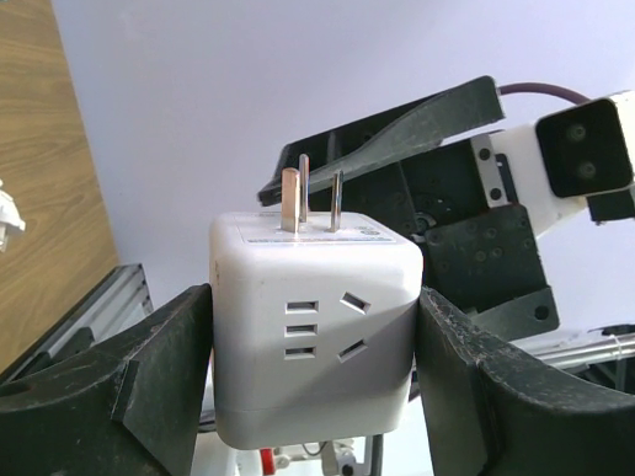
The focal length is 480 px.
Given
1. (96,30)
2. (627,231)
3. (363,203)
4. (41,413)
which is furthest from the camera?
(627,231)

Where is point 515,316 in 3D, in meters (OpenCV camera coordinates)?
(0.091, 0.037, 0.219)

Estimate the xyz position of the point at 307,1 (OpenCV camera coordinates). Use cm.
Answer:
(-1.5, -35.1, 71.7)

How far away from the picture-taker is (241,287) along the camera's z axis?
0.390 ft

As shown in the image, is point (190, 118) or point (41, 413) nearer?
point (41, 413)

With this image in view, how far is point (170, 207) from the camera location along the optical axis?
79.8 cm

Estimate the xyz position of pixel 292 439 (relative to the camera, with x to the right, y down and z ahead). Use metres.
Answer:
(-0.007, 0.056, 0.134)

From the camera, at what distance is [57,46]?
0.674 metres

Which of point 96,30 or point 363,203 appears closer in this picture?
point 363,203

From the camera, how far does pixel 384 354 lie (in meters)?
0.132

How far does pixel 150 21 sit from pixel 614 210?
2.284 ft

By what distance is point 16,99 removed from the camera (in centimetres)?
55.3

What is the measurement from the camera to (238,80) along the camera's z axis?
746mm

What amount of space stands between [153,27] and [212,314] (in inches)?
27.38

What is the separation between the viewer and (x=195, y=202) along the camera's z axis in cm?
79.9

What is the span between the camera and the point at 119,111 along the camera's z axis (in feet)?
2.444

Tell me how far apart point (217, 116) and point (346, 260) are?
0.685 meters

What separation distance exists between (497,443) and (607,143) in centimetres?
18.6

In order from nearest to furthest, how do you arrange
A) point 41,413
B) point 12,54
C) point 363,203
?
point 41,413 < point 363,203 < point 12,54

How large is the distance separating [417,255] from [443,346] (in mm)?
31

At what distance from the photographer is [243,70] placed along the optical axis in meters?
0.742

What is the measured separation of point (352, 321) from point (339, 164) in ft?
0.247

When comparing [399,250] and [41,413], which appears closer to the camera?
[41,413]
